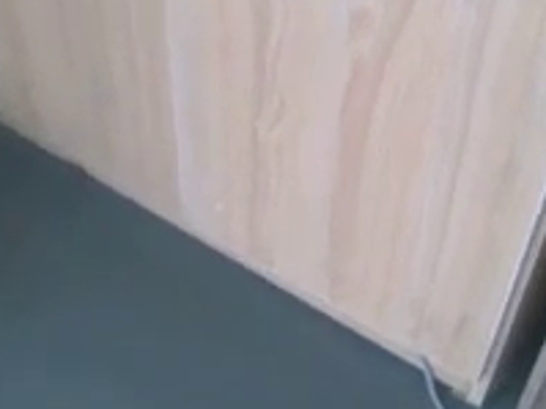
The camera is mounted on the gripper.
Pixel [530, 207] further away than pixel [160, 48]?
Answer: Nope
Which one's nearer, pixel [327, 78] or pixel [303, 220]? Reply in plain English.
Answer: Pixel [327, 78], I think.
please estimate depth for pixel [193, 127]
Reply in plain English.
Answer: About 39.0 inches.
Looking at this photo, what's the depth of pixel [86, 399]? Reply in plain English.
Answer: 40.0 inches or so.
What's the depth to pixel [358, 31]? Reply in plain English.
Answer: Close to 30.8 inches.
